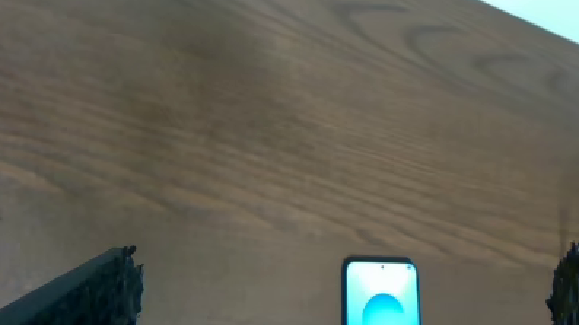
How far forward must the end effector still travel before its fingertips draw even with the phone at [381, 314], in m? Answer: 0.221 m from the fingertips.
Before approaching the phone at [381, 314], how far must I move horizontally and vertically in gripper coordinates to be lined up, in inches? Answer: Move 1.0 in to the right and 10.6 in down.
